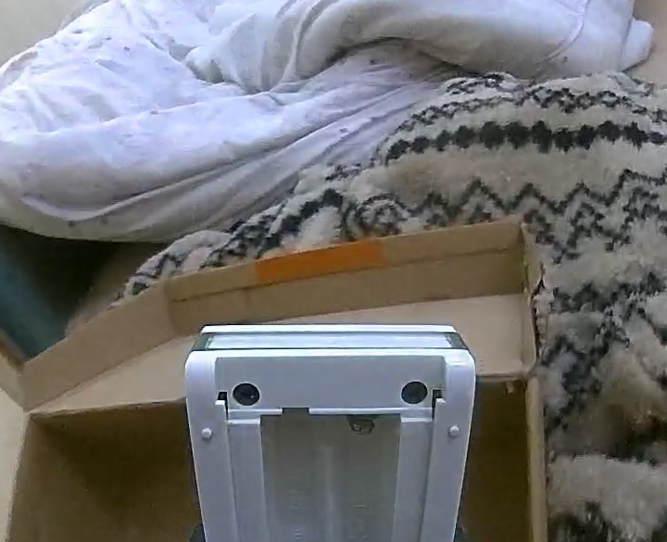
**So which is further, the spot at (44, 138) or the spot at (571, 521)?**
The spot at (44, 138)

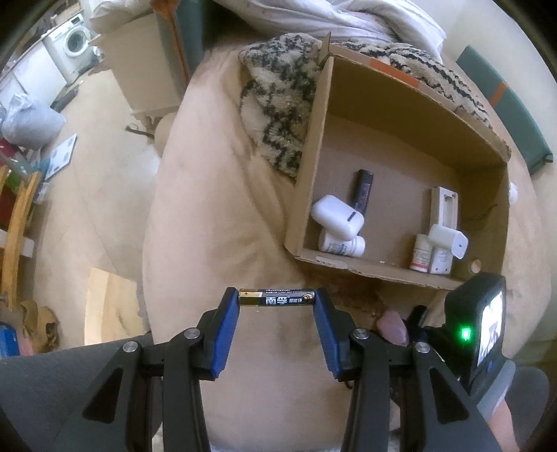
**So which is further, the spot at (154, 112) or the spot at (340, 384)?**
The spot at (154, 112)

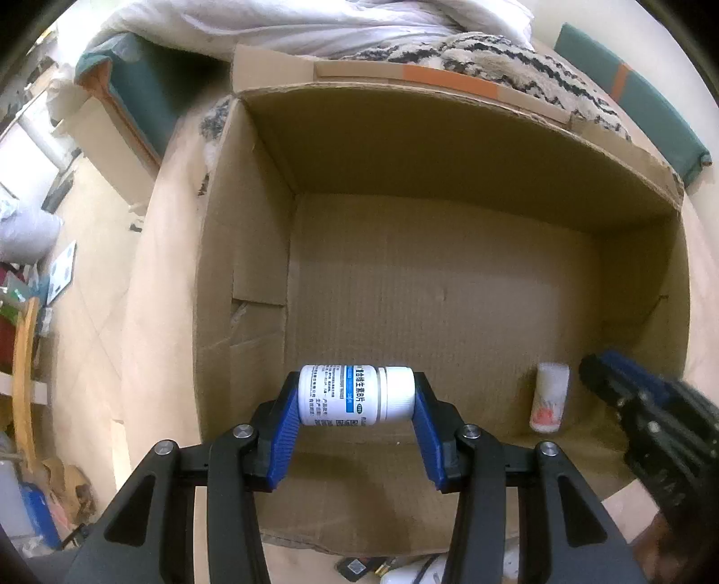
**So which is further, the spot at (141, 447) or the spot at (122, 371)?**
The spot at (122, 371)

